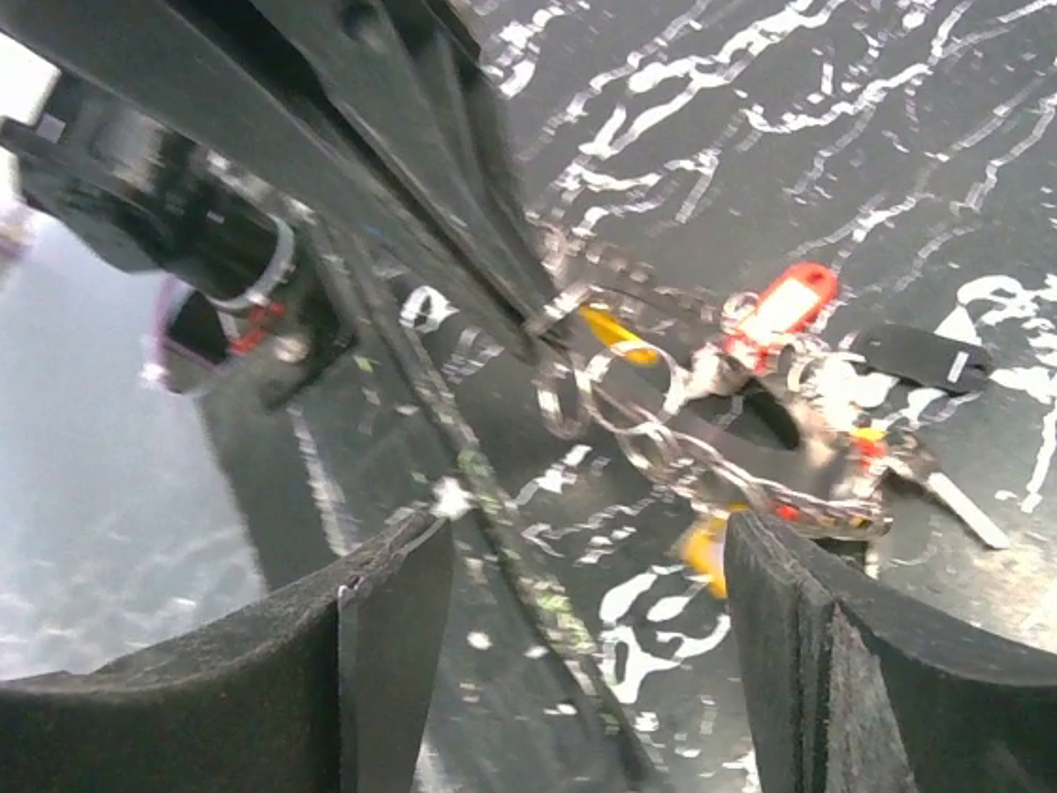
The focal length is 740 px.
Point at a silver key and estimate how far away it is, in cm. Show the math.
Location: (910, 460)
Edge pixels: (890, 439), (999, 548)
Apparent size = sqrt((999 - 890)**2 + (548 - 439)**2) = 154 px
Actual size ~ 5.2 cm
Depth = focal length * actual size / apparent size = 740 * 5.2 / 154 = 25.0 cm
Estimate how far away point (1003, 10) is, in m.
0.32
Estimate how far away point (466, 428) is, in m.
0.36
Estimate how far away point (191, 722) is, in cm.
5.9
